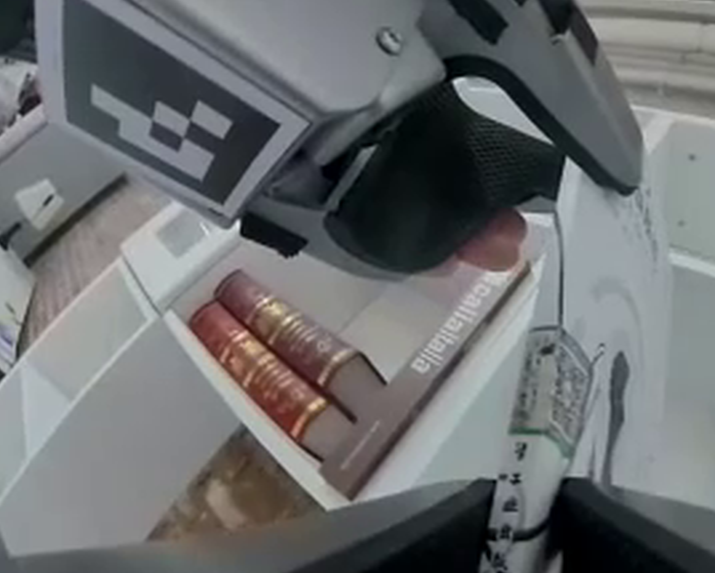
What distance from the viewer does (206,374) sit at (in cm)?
43.2

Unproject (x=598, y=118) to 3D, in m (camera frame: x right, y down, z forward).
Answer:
(0.071, -0.055, 0.105)

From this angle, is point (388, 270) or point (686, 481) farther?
point (686, 481)

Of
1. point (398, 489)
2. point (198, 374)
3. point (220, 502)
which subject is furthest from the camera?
point (220, 502)

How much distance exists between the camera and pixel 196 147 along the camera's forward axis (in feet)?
0.270

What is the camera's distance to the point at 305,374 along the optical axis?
0.405 meters

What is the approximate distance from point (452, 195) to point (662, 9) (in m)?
1.268

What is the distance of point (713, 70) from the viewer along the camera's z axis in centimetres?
73.3

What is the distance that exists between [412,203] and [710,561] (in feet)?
0.385

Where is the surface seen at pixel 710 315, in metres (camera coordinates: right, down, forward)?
(0.308, 0.028, 0.265)

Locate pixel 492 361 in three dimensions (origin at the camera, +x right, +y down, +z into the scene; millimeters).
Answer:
(97, 57, 288)

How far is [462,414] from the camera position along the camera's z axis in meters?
0.272

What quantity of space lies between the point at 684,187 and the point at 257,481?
844mm

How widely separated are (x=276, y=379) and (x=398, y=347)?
0.896ft

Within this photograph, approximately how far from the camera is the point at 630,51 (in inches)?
35.14

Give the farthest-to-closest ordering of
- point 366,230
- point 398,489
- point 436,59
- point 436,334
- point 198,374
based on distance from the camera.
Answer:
1. point 198,374
2. point 436,334
3. point 398,489
4. point 366,230
5. point 436,59

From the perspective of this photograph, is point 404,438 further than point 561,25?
Yes

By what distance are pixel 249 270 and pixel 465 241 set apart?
0.501 meters

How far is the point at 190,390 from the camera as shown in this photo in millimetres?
608

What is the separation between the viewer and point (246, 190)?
0.296ft

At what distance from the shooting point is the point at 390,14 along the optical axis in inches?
2.92

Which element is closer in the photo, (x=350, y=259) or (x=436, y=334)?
(x=350, y=259)

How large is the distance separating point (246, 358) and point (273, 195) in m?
0.377
